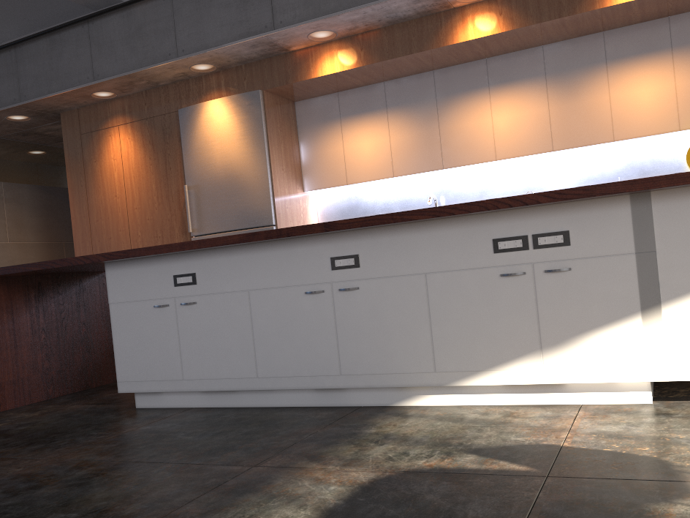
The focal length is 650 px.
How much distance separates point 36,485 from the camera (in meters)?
2.56

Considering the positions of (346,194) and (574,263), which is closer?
(574,263)

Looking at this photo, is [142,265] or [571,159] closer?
[142,265]

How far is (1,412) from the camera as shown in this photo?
14.7 ft

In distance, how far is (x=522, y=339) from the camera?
2920 mm

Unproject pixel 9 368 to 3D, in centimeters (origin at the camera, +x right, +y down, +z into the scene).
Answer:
(-232, 76, 458)

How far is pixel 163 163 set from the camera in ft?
21.5

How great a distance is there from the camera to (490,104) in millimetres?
5618

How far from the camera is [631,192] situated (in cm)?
263

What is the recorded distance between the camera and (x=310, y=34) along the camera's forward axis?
17.9ft

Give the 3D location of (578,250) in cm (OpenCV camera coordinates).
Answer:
(103, -4, 280)

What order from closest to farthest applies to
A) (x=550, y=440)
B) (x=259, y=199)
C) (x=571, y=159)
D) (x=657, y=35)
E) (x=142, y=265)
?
(x=550, y=440)
(x=142, y=265)
(x=657, y=35)
(x=571, y=159)
(x=259, y=199)

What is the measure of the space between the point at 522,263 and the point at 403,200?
340 centimetres

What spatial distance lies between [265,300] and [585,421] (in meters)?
1.76

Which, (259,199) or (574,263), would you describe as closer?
(574,263)

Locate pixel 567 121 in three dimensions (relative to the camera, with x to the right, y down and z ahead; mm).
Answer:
(1853, -1142, 5331)

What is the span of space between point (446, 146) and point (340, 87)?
1.17 m

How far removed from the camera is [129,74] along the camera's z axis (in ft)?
20.1

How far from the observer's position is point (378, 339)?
10.6 feet

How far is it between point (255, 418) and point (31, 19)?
646 centimetres

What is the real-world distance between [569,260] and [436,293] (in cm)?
64

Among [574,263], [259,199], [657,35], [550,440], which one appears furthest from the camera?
[259,199]

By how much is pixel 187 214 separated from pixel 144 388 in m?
2.67
